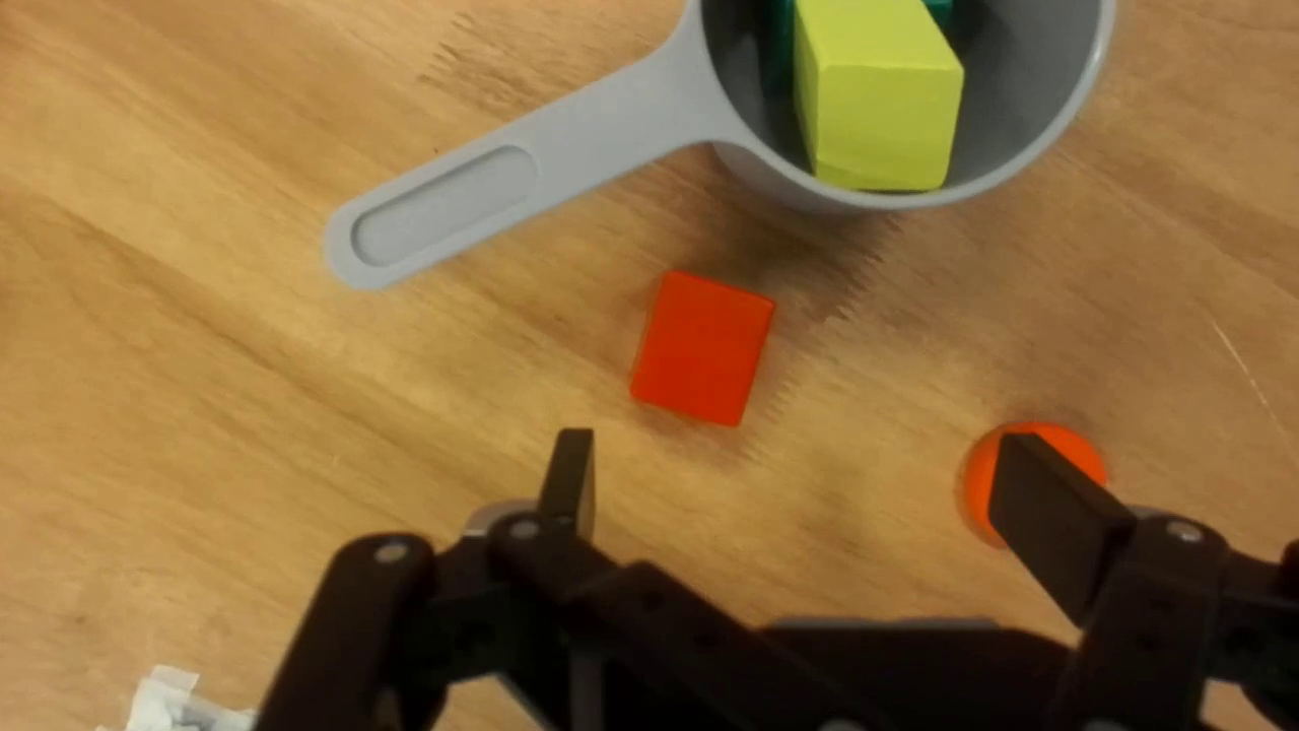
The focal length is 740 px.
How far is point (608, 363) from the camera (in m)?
0.211
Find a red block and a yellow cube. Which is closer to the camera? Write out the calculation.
Red block: pixel (710, 318), depth: about 17.7 cm
Yellow cube: pixel (877, 67), depth: about 14.2 cm
Compare the depths: 14.2 < 17.7
Closer: yellow cube
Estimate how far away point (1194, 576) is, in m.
0.101
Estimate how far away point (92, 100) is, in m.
0.200
